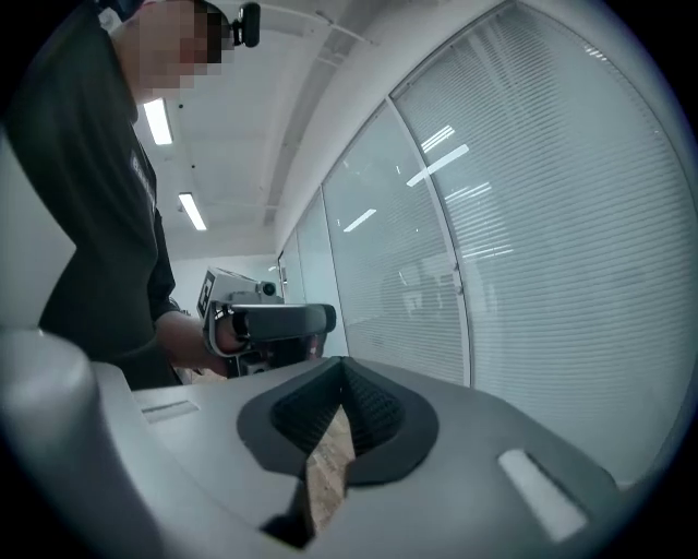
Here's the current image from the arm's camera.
From pixel <436, 367>, how far is pixel <215, 247> in m? Digits only. 3.88
Which of these is closer to the viewer: pixel <215, 247> or pixel <476, 230>? pixel <476, 230>
How far back is pixel <261, 149> relative to pixel <344, 250>, as seen by the camera in m? Digits only. 0.24
